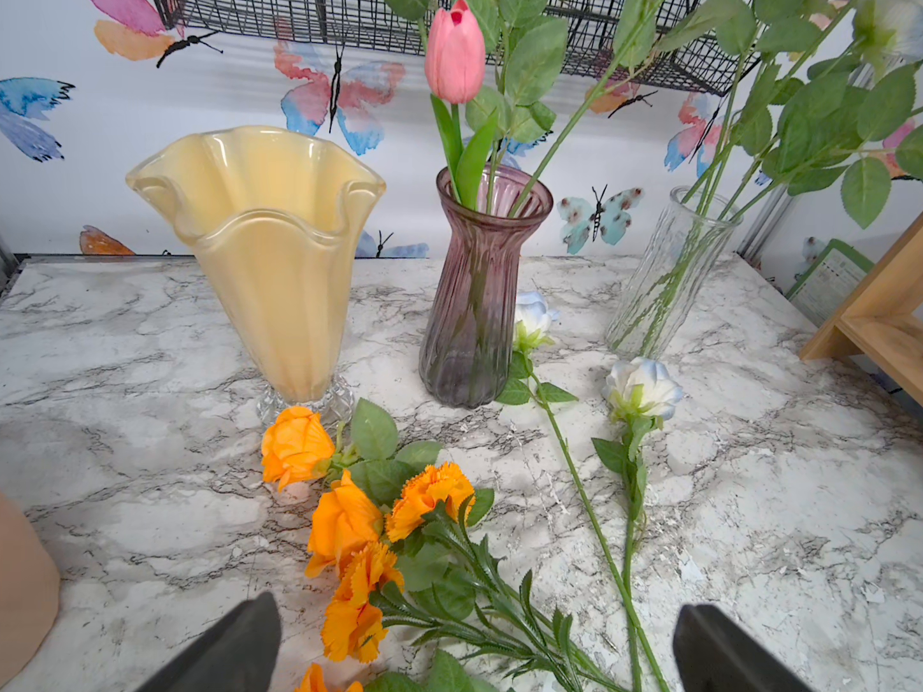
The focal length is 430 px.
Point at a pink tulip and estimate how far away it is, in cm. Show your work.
Location: (454, 65)
Opposite edges: (427, 49), (484, 51)
Apparent size = sqrt((484 - 427)^2 + (51 - 49)^2) = 57 px
True size: about 3.5 cm
Distance = focal length * true size / apparent size = 430 * 3.5 / 57 = 26.4 cm
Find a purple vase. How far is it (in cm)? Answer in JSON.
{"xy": [467, 344], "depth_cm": 41.8}
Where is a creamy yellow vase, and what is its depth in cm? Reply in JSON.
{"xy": [263, 195], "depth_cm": 33.4}
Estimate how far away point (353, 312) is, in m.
0.548
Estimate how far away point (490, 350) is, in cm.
42.6
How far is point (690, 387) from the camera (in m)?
0.556
